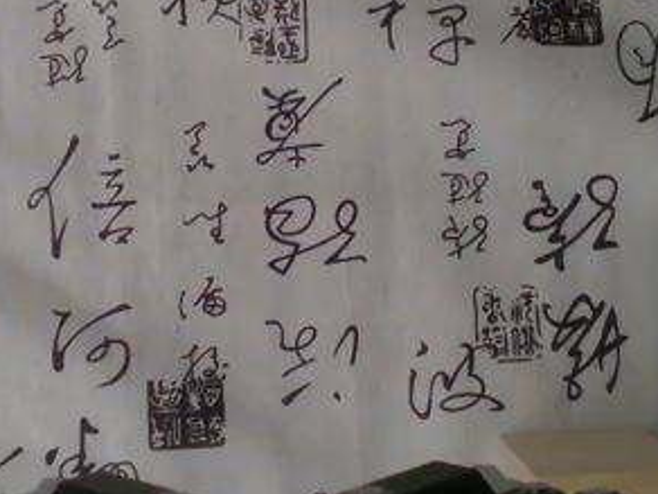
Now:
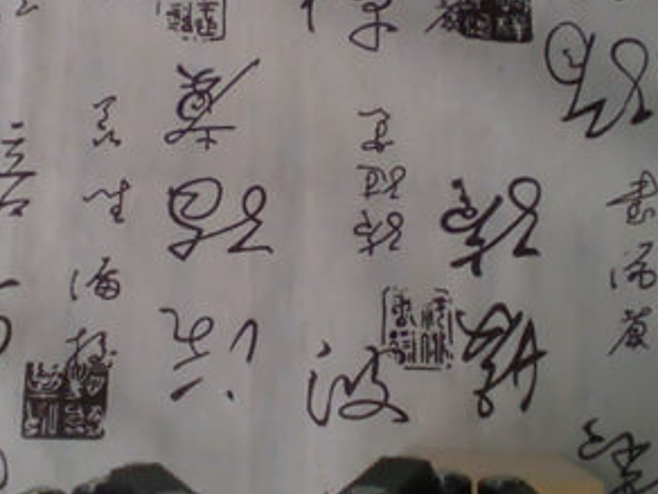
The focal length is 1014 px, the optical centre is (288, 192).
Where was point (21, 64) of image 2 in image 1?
[112, 97]
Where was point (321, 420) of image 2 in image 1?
[423, 414]
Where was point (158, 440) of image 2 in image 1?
[275, 443]
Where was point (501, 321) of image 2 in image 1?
[585, 311]
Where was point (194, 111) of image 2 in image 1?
[282, 131]
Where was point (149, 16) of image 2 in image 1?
[233, 43]
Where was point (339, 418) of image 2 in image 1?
[440, 411]
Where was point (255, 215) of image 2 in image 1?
[348, 227]
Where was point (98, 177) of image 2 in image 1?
[195, 201]
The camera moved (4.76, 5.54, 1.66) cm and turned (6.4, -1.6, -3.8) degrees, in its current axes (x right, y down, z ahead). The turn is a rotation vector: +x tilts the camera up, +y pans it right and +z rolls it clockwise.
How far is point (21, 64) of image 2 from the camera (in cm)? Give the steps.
Match in image 1: (112, 97)
Lens distortion: small
Corrected for the turn = (112, 97) rotated by (-6.4, 1.6, 3.8) degrees = (145, 200)
Shift in y = 200 - 64 = 136 px
Pixels from centre = 200 - 192 = 8 px
Depth = (focal length · move down - pixels from centre · move ahead) / shift = (1014 · 5.54 - 8 · 1.66) / 136 = (5617.56 - 13.28) / 136 = 5604.28 / 136 = 41.2 cm
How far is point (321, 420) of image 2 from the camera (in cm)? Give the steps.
Match in image 1: (423, 414)
Lens distortion: small
Corrected for the turn = (423, 414) rotated by (-6.4, 1.6, 3.8) degrees = (437, 547)
Shift in y = 547 - 420 = 127 px
Pixels from centre = 547 - 192 = 355 px
Depth = (focal length · move down - pixels from centre · move ahead) / shift = (1014 · 5.54 - 355 · 1.66) / 127 = (5617.56 - 589.3) / 127 = 5028.26 / 127 = 39.6 cm
